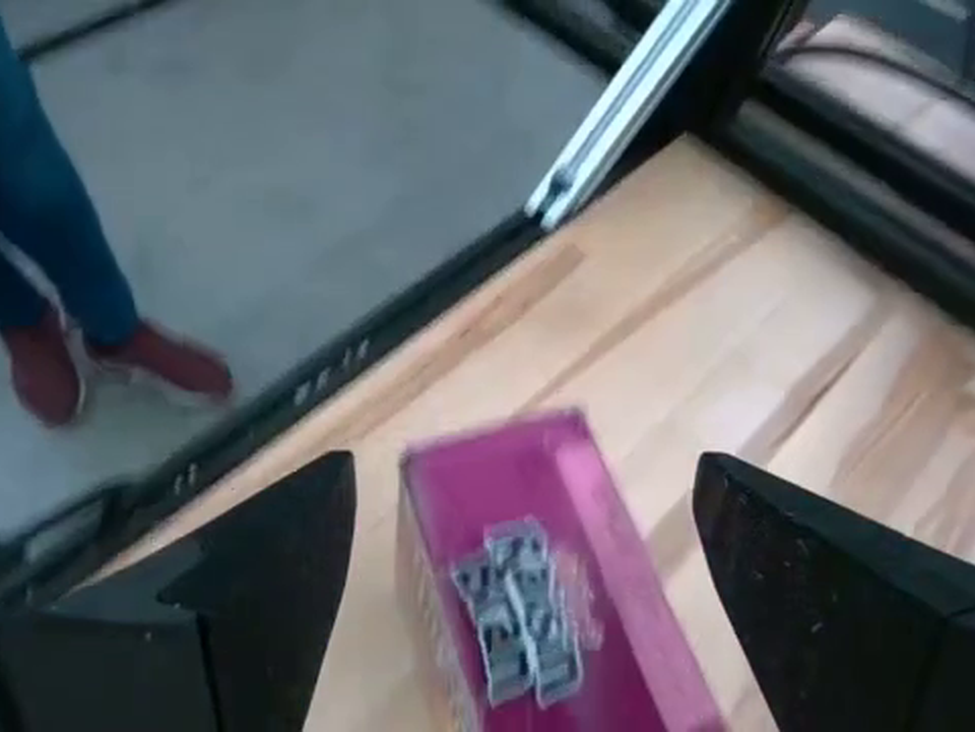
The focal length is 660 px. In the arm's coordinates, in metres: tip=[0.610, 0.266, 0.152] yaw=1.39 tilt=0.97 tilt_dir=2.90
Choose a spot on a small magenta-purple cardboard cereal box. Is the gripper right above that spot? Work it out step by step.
Small magenta-purple cardboard cereal box: pixel (545, 570)
Spot straight below the gripper: (516, 513)
Error right in the picture ≈ 0.004 m
Error up in the picture ≈ -0.011 m
Picture right, in the arm's axes = (cos(yaw), sin(yaw)) = (cos(1.39), sin(1.39)) = (0.180, 0.984)
Picture up, in the arm's axes = (-sin(yaw), cos(yaw)) = (-0.984, 0.180)
Move = error right · picture right + error up · picture up = 0.004 · (0.180, 0.984) + (-0.011) · (-0.984, 0.180) = (0.012, 0.002) m
Goal = tip + move = (0.610, 0.266) + (0.012, 0.002) = (0.622, 0.268) m
Length of the move = √(0.012² + 0.002²) = 0.012 m
Lined up (within 0.02 m)? 0.012 < 0.02, so yes
